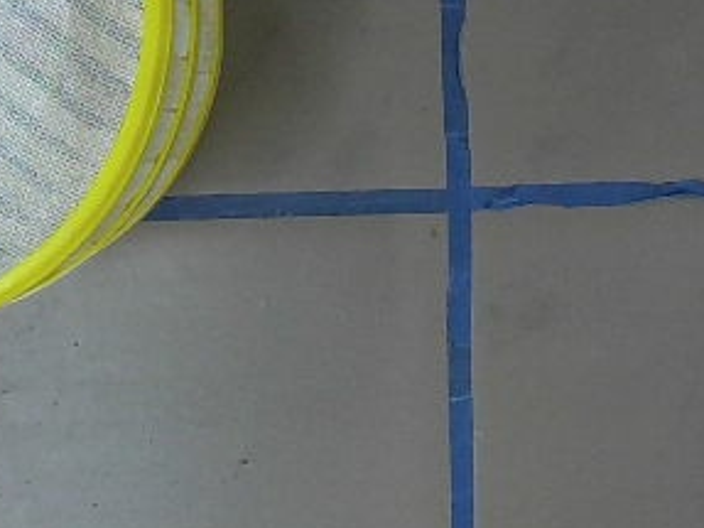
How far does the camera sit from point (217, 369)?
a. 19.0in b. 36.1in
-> a.
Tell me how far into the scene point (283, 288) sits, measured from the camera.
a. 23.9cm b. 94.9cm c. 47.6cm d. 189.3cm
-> c.
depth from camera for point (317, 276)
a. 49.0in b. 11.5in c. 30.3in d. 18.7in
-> d.
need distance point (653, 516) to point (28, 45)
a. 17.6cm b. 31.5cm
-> b.
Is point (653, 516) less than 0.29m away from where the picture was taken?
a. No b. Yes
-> a.
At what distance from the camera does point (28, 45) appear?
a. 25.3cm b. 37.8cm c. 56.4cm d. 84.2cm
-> b.
